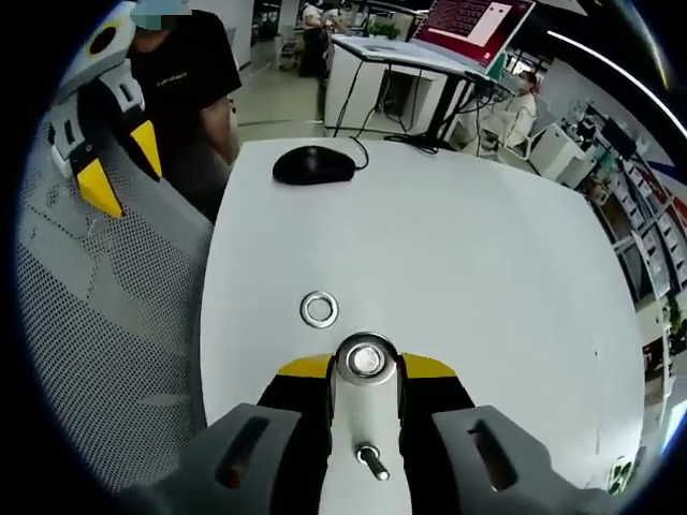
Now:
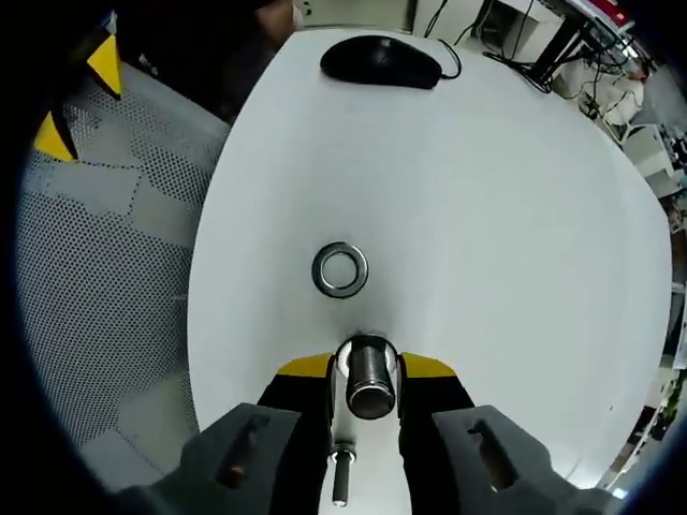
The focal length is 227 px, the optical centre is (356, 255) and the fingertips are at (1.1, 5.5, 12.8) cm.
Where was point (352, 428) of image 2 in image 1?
[353, 429]
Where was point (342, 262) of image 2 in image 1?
[320, 304]
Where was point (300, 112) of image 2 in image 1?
[265, 211]
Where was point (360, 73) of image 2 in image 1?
[300, 178]
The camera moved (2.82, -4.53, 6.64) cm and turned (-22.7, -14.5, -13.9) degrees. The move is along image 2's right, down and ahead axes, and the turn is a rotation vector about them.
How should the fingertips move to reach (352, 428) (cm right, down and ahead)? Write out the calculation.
Same point in image 1: (353, 429)
Lens distortion: noticeable, but triangulation still works here
With the camera's turn undone = (353, 429) rotated by (22.7, 14.5, 13.9) degrees = (382, 318)
Parallax in y = 318 - 428 = -110 px
Pixels from centre = 318 - 255 = 63 px
Depth = (focal length × move down - pixels from centre × move ahead) / parallax = (227 × (-4.53) - 63 × 6.64) / (-110) = (-1028.31 - 418.32) / (-110) = -1446.63 / (-110) = 13.2 cm
Right of the camera ≈ -0.3 cm
Down from the camera ≈ 12.8 cm
From the fingertips = (right, down, depth) - fingertips = (-0.3, 12.8, 13.2) - (1.1, 5.5, 12.8) = (-1.4, 7.3, 0.4) cm
If I closed now, would that point be between the fingertips? no
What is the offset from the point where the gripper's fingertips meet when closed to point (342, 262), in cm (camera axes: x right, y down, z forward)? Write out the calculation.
Same point in image 1: (320, 304)
Lens distortion: small
With the camera's turn undone = (320, 304) rotated by (22.7, 14.5, 13.9) degrees = (378, 210)
Parallax in y = 210 - 262 = -52 px
Pixels from centre = 210 - 255 = -45 px
Depth = (focal length × move down - pixels from centre × move ahead) / parallax = (227 × (-4.53) - (-45) × 6.64) / (-52) = (-1028.31 - (-298.8)) / (-52) = -729.51 / (-52) = 14.0 cm
Right of the camera = (x - centre x) × depth / focal length = (342 - 356) × 14.0 / 227 = -0.9 cm
Down from the camera = (y - centre y) × depth / focal length = (262 - 255) × 14.0 / 227 = 0.4 cm
From the fingertips = (right, down, depth) - fingertips = (-0.9, 0.4, 14.0) - (1.1, 5.5, 12.8) = (-2.0, -5.1, 1.2) cm
If I closed now, would that point be between the fingertips? no
